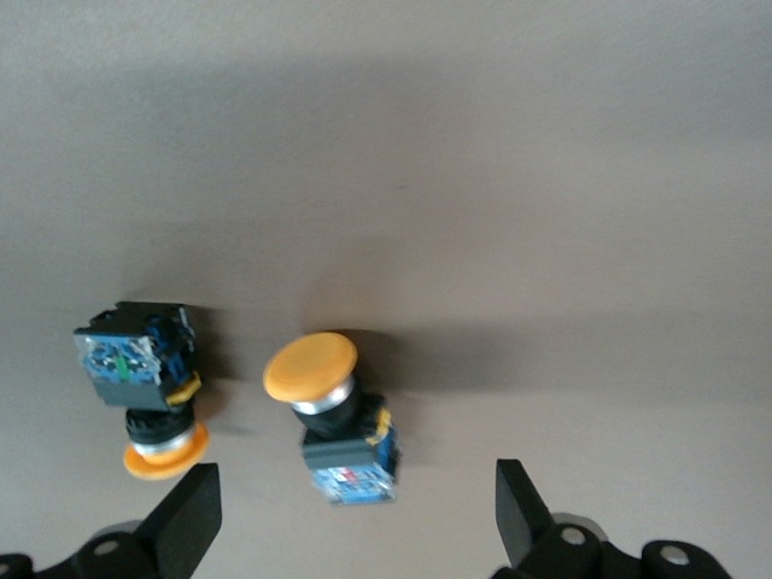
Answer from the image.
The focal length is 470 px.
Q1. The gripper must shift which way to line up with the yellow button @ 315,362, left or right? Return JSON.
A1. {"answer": "left"}

